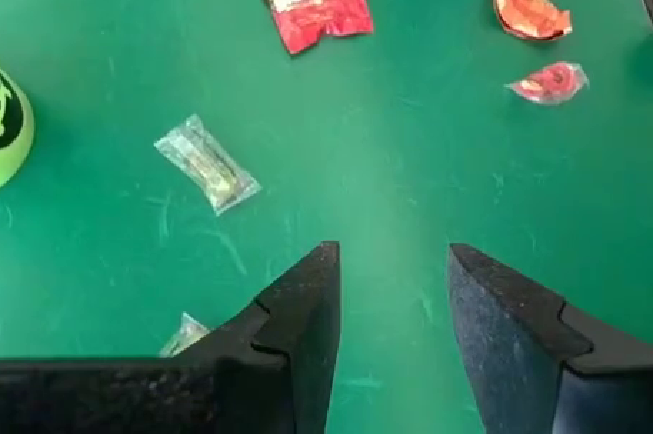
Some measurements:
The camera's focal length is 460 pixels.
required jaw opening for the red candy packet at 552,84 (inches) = 1.3
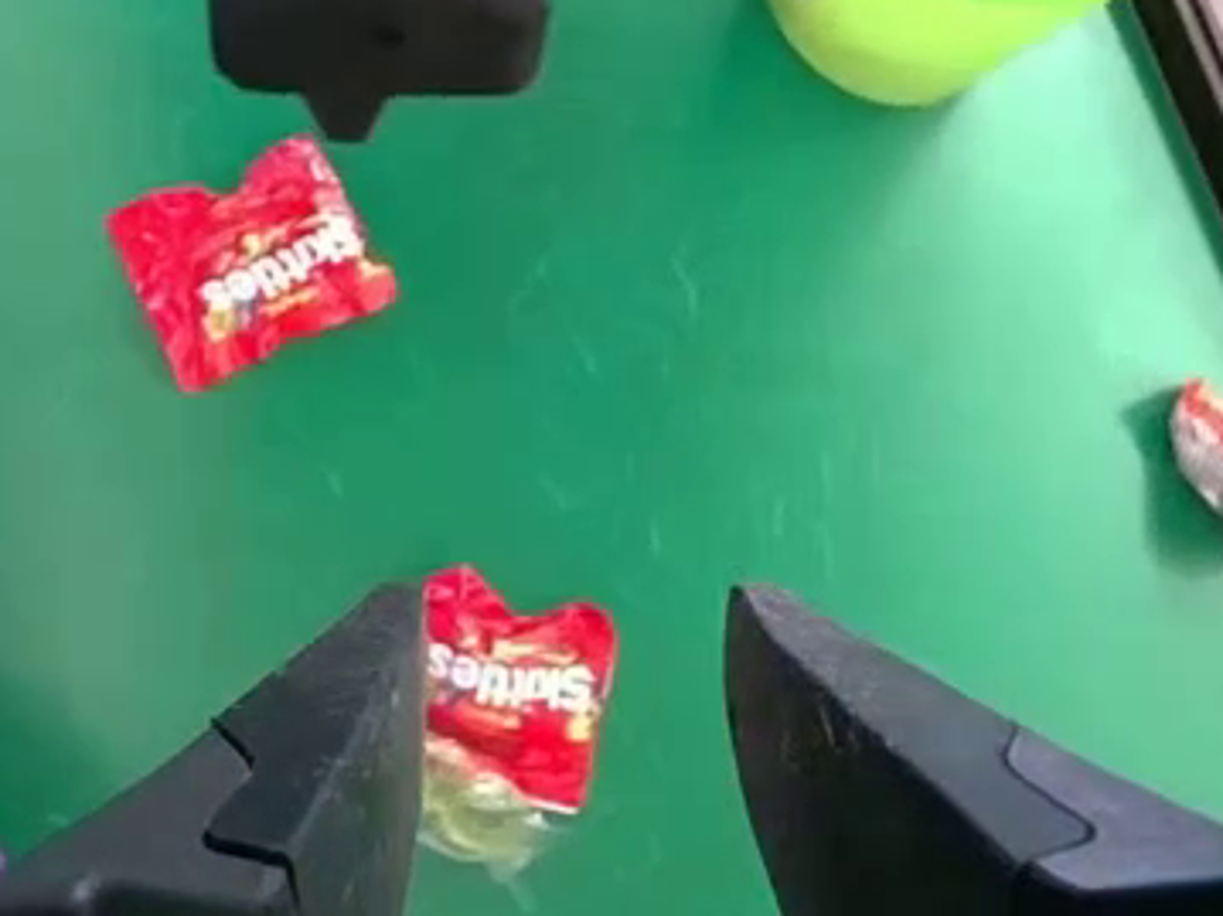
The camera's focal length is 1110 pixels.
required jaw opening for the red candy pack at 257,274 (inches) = 2.1
